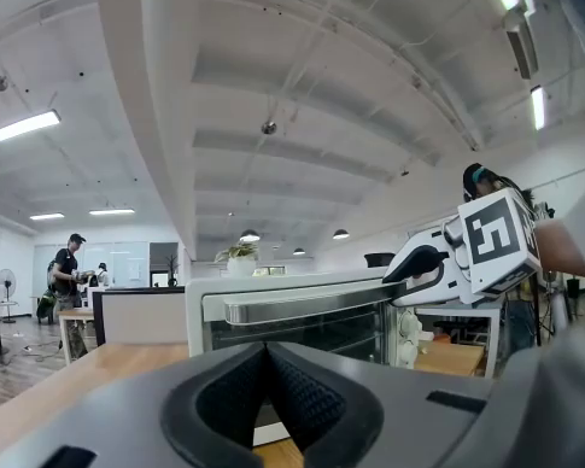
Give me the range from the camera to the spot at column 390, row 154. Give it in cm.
409.8 centimetres
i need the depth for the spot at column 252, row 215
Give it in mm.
5598 millimetres
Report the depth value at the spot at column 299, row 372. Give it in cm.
7.0 centimetres
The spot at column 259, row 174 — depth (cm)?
419.0 centimetres
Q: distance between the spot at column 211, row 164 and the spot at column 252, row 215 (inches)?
90.3 inches
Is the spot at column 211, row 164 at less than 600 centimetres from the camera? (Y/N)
Y
